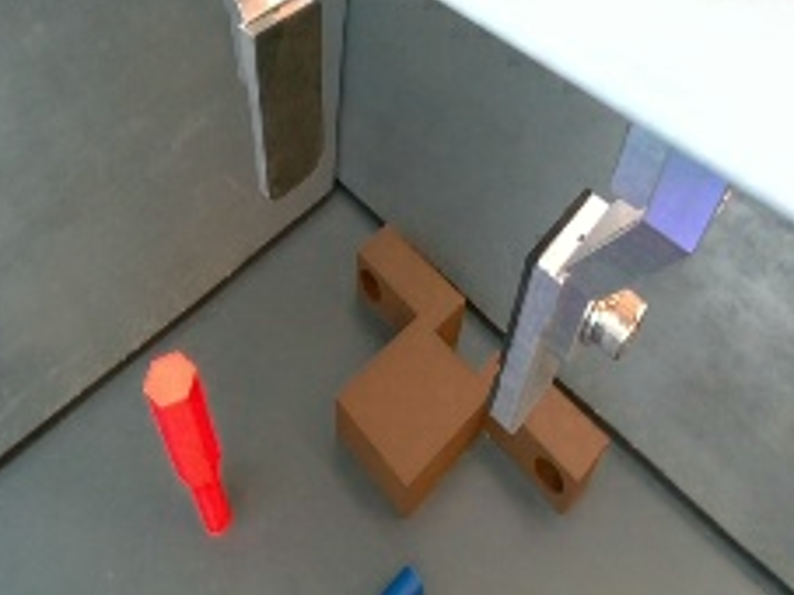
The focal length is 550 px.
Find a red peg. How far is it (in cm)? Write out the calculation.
Position in the image: (173, 386)
Endpoints: (169, 453), (214, 435)
Size in the image = √((214 - 169)² + (453 - 435)²) = 48 px
True size ≈ 2.1 cm
Depth = focal length · true size / size in the image = 550 · 2.1 / 48 = 24.1 cm
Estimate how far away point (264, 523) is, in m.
0.31
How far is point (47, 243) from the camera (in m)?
0.33
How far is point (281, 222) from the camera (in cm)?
41.3
